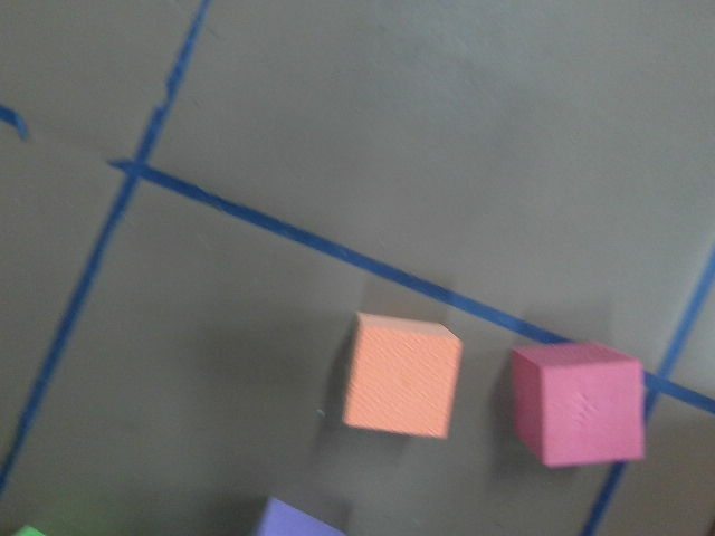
Input: Are the camera and the spot at 419,168 separated by more than 700 mm?
Output: no
Input: Give the 3D distance separating the spot at 58,27 and the spot at 273,189. Measure in mm. Answer in a sentence.
Output: The direct distance between the spot at 58,27 and the spot at 273,189 works out to 180 mm.
Input: How far is the spot at 534,210 away from the spot at 563,176, in mm? Answer in a sentence.
Output: The actual distance between the spot at 534,210 and the spot at 563,176 is close to 31 mm.
Input: how far the spot at 108,393 from the spot at 419,168
Measure in mm. Answer in a sentence.
Output: The spot at 108,393 and the spot at 419,168 sit about 266 mm from each other.
Input: At what distance from the camera does the spot at 255,247 appear, in mm? Answer in a sentence.
Output: The range from the camera to the spot at 255,247 is 357 mm.
Input: Is the gap between the camera and the spot at 563,176 smaller than 200 mm?
Output: no
